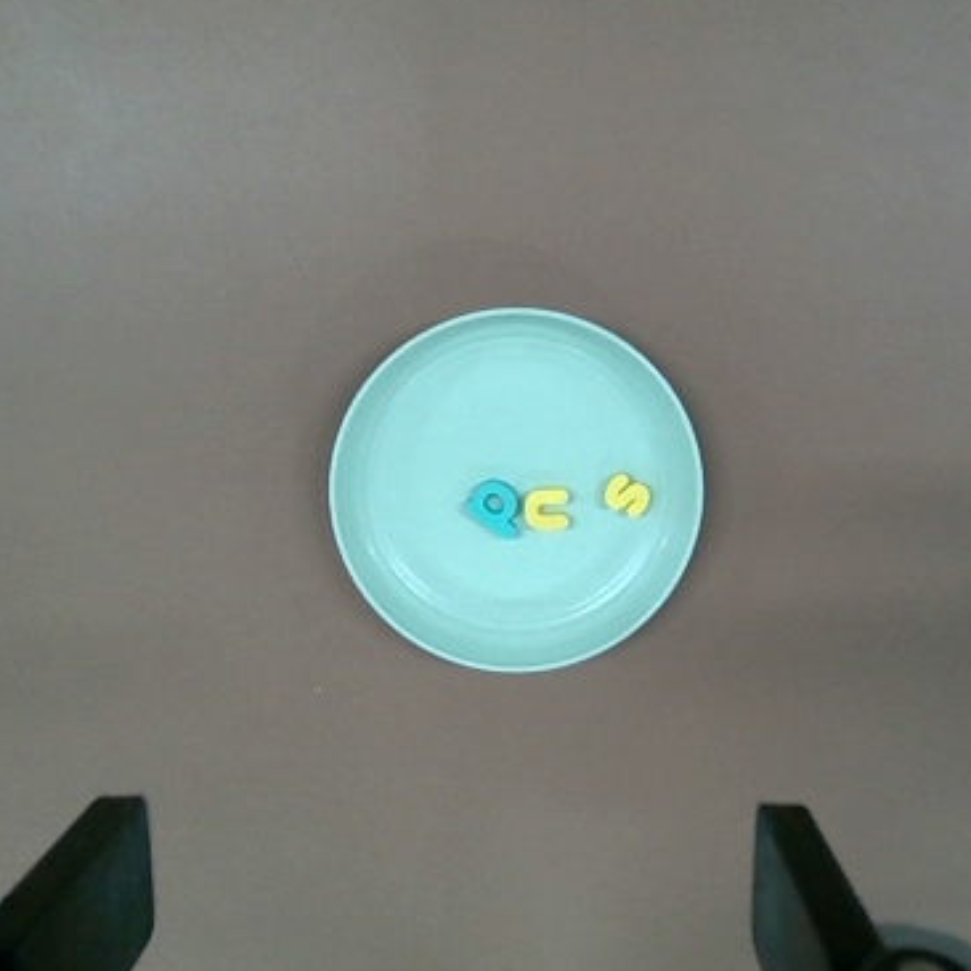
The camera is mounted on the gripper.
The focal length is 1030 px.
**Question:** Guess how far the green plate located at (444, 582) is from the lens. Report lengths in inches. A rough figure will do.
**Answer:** Depth: 23 inches.

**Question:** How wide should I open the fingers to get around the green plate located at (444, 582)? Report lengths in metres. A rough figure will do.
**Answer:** 0.20 metres wide.

